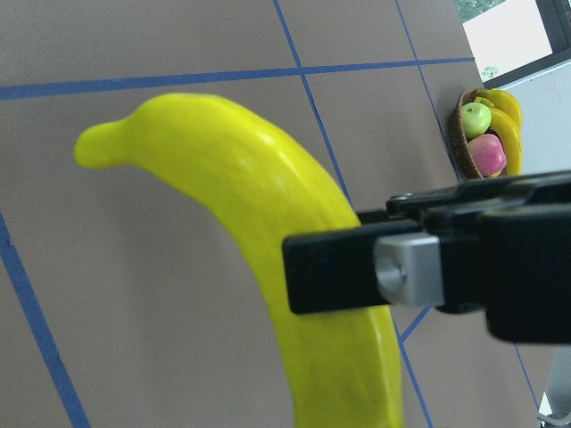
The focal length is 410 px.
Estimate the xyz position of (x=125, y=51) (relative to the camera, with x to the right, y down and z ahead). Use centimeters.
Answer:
(-14.3, -14.7, 37.0)

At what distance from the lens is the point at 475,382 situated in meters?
0.724

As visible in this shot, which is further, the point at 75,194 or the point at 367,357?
the point at 75,194

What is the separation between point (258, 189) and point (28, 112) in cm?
26.7

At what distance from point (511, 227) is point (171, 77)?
1.249 feet

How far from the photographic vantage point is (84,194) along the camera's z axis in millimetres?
319

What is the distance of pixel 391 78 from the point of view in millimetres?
738

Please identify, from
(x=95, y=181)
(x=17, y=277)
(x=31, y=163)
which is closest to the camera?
(x=17, y=277)

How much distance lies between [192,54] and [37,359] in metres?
0.308

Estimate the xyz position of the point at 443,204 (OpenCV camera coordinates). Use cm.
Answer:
(4.9, -0.3, 12.7)

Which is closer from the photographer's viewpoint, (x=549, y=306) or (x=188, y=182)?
(x=549, y=306)

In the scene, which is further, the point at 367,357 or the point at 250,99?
the point at 250,99

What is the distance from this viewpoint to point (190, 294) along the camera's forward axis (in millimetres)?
365

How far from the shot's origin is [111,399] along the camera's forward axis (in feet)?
0.989

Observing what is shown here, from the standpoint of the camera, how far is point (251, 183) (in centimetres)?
11.9

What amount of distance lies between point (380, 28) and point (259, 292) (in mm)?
567

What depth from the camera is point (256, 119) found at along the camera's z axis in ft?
0.427

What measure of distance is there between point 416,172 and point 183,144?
667 mm

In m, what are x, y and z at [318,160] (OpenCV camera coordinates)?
(0.043, -0.073, 0.538)

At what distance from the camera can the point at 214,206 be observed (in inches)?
4.94

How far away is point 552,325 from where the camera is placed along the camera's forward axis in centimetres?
7.7

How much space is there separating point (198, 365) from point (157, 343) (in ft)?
0.144

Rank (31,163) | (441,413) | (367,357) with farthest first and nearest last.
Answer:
(441,413) → (31,163) → (367,357)
